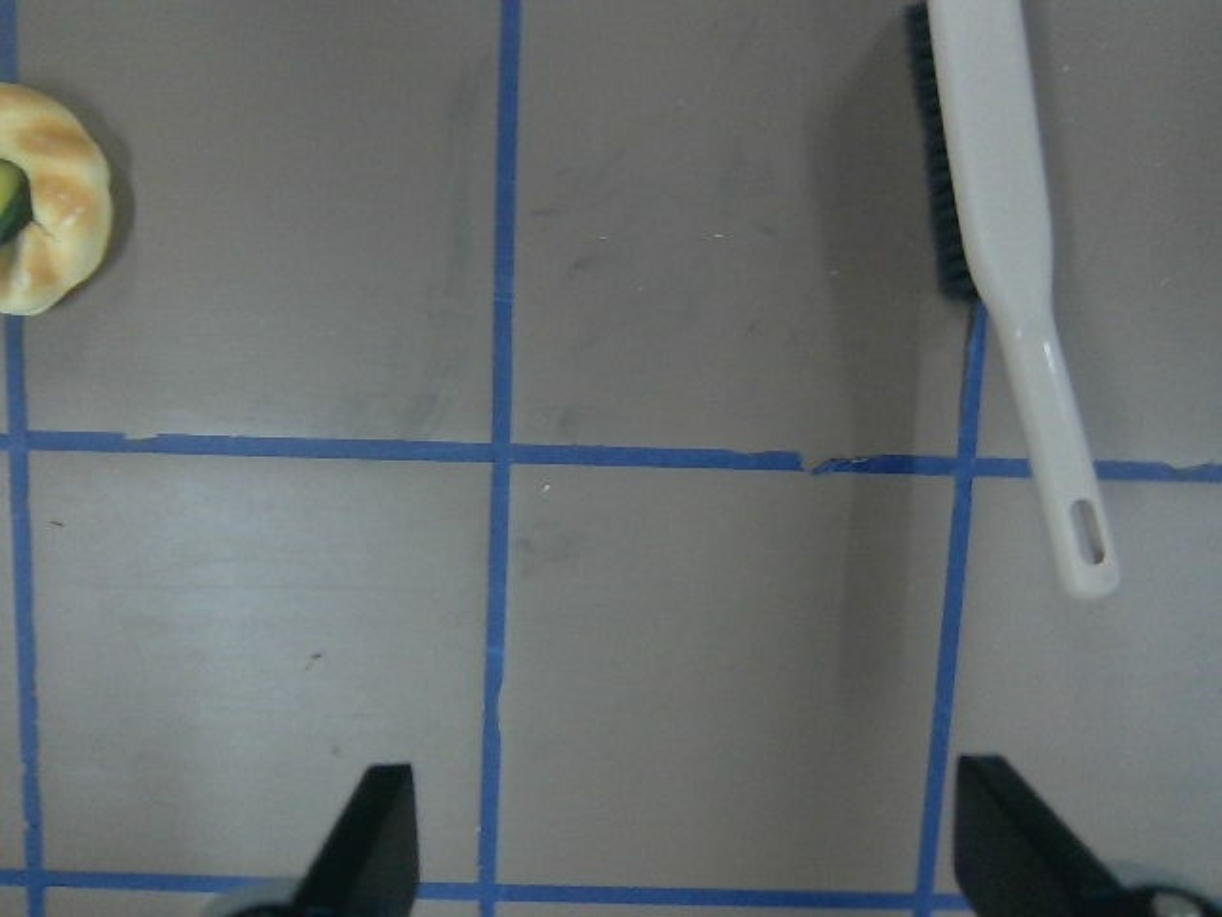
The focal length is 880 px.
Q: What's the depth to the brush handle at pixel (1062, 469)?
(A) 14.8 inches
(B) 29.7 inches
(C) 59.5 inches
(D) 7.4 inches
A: A
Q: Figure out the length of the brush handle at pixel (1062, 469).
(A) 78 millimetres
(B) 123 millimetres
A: B
